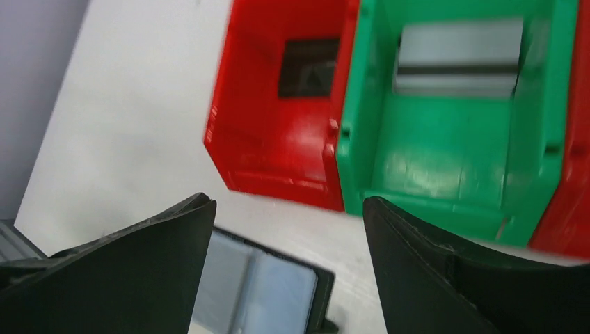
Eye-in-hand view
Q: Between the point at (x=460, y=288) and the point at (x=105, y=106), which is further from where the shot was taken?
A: The point at (x=105, y=106).
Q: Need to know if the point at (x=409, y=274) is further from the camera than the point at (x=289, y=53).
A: No.
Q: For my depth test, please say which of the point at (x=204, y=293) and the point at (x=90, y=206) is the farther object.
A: The point at (x=90, y=206).
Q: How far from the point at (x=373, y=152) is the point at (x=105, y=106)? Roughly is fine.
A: 430 millimetres.
